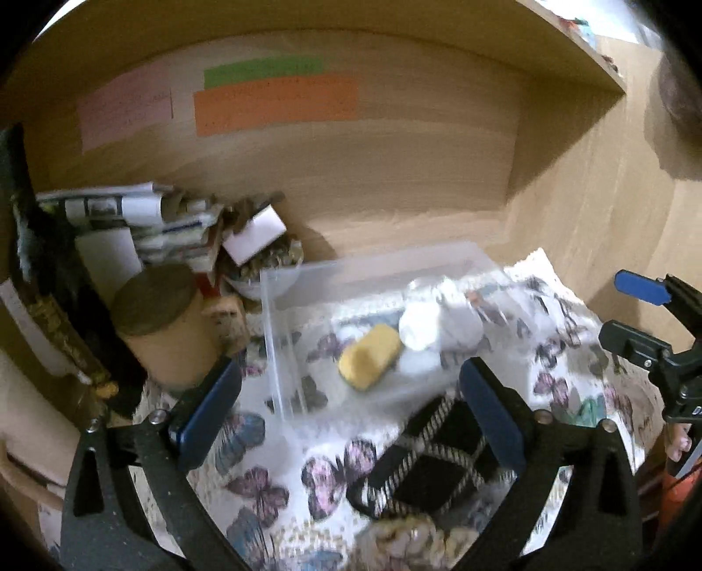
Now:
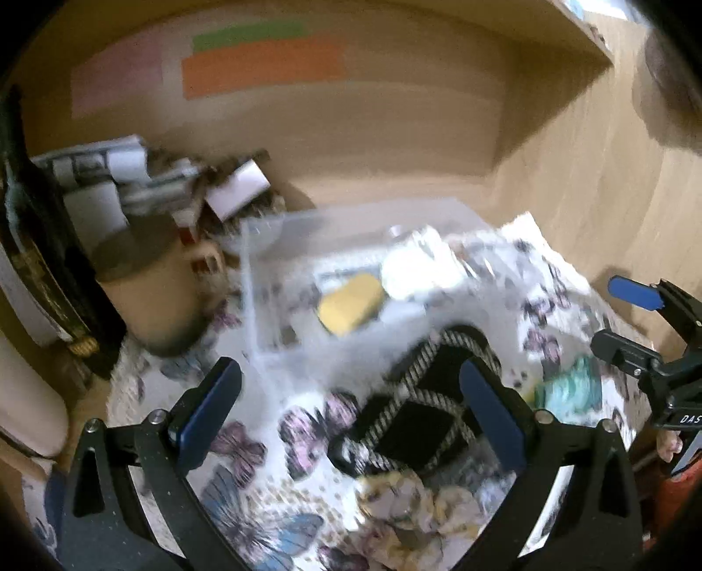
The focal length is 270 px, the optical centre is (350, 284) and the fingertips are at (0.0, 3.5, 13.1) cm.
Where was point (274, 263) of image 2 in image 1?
[293, 309]
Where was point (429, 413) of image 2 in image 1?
[443, 465]
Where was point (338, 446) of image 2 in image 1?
[358, 491]
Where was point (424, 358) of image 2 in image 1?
[440, 413]
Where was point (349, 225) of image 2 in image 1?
[367, 274]
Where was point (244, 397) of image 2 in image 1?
[267, 444]
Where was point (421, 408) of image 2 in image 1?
[436, 461]
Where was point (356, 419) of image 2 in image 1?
[374, 466]
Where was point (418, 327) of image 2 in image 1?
[435, 382]
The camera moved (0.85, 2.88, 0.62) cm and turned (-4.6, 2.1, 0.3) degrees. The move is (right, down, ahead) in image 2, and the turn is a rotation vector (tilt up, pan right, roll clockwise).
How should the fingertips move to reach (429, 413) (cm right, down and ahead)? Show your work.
Match in image 1: (443, 465)
Lens distortion: too large to triangulate
Estimated depth ~ 14.4 cm
Right of the camera ~ 4.8 cm
Down from the camera ~ 7.8 cm
Offset = (right, down, depth) - fingertips = (4.8, 7.8, 14.4) - (0.0, 3.5, 13.1) = (4.8, 4.3, 1.3) cm
Is that point where the fingertips would close? no
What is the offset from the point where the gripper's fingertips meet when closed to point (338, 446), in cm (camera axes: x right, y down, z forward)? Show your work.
Match in image 1: (358, 491)
Lens distortion: too large to triangulate
Estimated depth ~ 16.4 cm
Right of the camera ~ -0.8 cm
Down from the camera ~ 11.3 cm
Offset = (right, down, depth) - fingertips = (-0.8, 11.3, 16.4) - (0.0, 3.5, 13.1) = (-0.8, 7.8, 3.3) cm
Is that point where the fingertips would close? no
